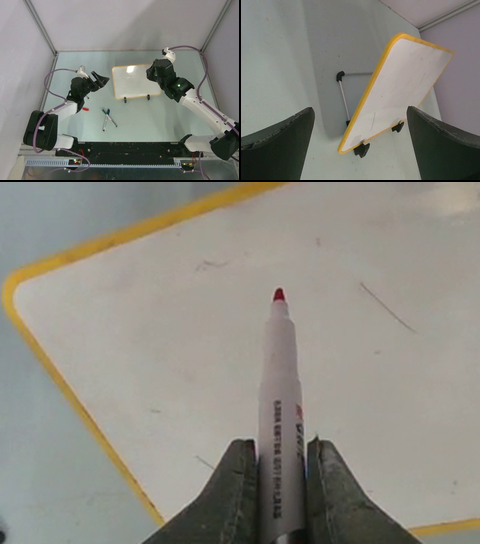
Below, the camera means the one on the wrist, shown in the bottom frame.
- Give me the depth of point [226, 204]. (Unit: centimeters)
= 28.8
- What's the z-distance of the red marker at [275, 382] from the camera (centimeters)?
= 14.8
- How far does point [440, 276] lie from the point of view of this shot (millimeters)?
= 282
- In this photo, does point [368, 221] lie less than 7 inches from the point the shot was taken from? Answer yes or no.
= No
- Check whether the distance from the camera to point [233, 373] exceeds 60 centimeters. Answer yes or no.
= No
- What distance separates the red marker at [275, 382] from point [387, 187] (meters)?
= 0.147
